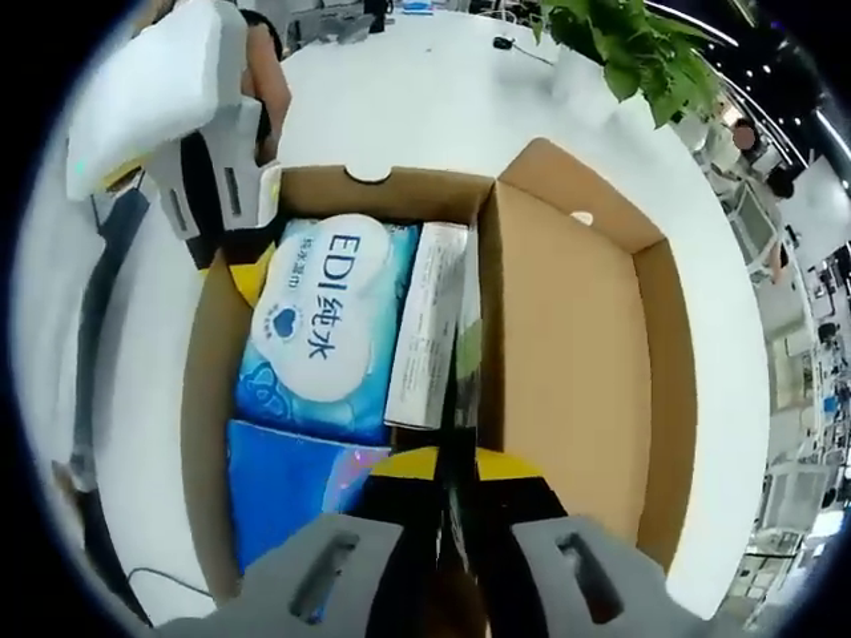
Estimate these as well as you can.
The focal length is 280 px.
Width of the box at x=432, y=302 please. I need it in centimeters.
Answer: 2.7 cm
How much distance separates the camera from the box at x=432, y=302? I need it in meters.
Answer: 0.146 m
